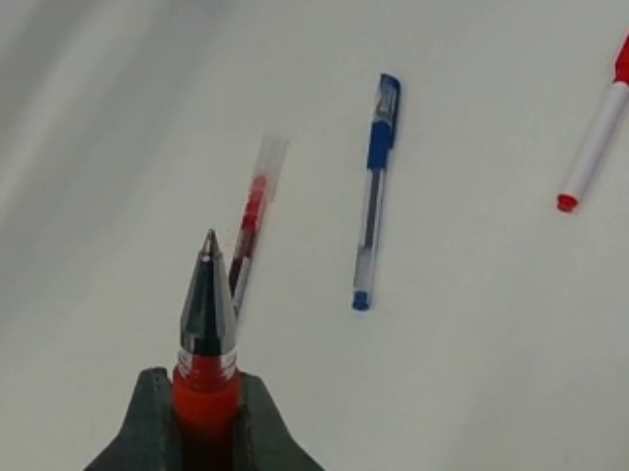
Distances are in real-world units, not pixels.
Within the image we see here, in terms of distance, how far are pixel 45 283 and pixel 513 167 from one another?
11.69 inches

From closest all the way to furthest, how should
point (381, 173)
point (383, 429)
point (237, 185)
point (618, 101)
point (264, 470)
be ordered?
point (264, 470)
point (383, 429)
point (618, 101)
point (381, 173)
point (237, 185)

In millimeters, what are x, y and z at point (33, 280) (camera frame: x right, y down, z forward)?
(-188, 29, 492)

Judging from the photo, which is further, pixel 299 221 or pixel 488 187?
pixel 299 221

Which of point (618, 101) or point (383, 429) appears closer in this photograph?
point (383, 429)

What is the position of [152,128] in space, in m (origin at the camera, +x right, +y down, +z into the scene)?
(-0.112, -0.073, 0.521)

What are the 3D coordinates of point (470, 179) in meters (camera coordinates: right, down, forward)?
(0.080, -0.029, 0.414)

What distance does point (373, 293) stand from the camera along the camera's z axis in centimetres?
40.0

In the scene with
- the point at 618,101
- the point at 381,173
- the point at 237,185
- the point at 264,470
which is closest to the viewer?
the point at 264,470

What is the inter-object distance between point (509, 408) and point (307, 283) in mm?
125

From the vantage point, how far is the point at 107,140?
532 millimetres

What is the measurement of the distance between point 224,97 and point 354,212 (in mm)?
139

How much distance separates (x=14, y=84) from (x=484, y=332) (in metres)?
0.44

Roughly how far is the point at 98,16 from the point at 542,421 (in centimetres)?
46.1

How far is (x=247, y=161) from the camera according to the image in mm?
474

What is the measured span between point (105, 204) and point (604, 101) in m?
0.30

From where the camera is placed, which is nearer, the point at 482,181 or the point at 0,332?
the point at 482,181

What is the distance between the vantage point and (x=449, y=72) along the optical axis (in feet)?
1.49

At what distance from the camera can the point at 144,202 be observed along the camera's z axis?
489mm

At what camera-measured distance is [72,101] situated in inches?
22.33

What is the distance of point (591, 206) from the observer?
383mm

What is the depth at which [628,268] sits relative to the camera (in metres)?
0.36

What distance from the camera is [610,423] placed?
1.087ft
